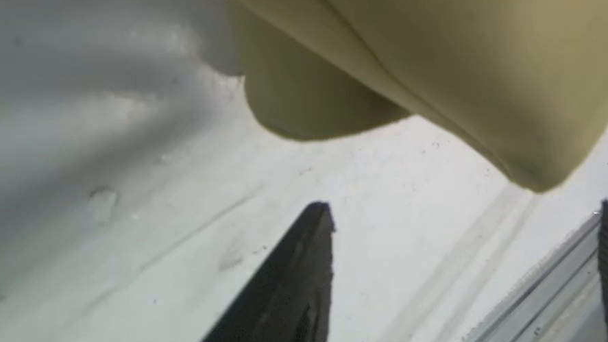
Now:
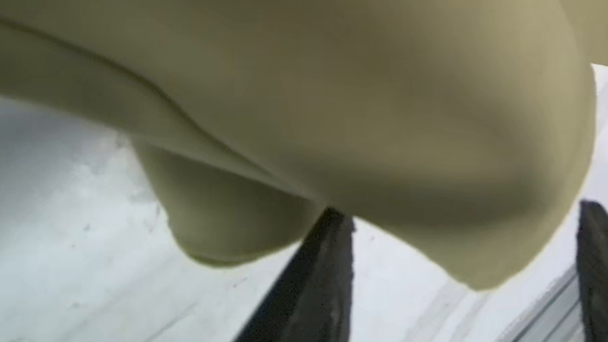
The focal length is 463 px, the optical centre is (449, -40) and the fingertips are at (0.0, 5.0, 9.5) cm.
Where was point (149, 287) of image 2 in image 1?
[225, 156]
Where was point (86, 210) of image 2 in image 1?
[175, 59]
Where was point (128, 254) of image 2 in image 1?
[209, 116]
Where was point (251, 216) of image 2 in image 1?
[323, 96]
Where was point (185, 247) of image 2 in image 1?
[260, 117]
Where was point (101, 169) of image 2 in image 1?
[192, 18]
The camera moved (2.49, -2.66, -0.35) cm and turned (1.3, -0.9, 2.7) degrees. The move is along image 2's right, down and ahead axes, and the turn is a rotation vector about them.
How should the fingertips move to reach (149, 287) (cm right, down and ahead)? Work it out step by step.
In image 1: (225, 156)
Lens distortion: small, but non-square pixels can throw off triangulation
Depth ≈ 11.6 cm
Right of the camera ≈ -7.6 cm
Down from the camera ≈ 7.7 cm
Offset = (right, down, depth) - fingertips = (-7.6, 7.7, 11.6) - (0.0, 5.0, 9.5) = (-7.6, 2.7, 2.1) cm
Between the fingers? no
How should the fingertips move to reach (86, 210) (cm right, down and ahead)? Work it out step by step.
In image 1: (175, 59)
Lens distortion: small
Corrected for the turn = (175, 59) rotated by (-1.3, 0.9, -2.7) degrees = (188, 82)
Shift in y = 82 - 210 = -128 px
Pixels from centre = 82 - (-40) = 122 px
Depth = (focal length × move down - pixels from centre × move ahead) / shift = (463 × (-2.66) - 122 × (-0.35)) / (-128) = (-1231.58 - (-42.7)) / (-128) = -1188.88 / (-128) = 9.3 cm
Right of the camera ≈ -7.4 cm
Down from the camera ≈ 4.7 cm
Offset = (right, down, depth) - fingertips = (-7.4, 4.7, 9.3) - (0.0, 5.0, 9.5) = (-7.4, -0.3, -0.2) cm
Between the fingers? no
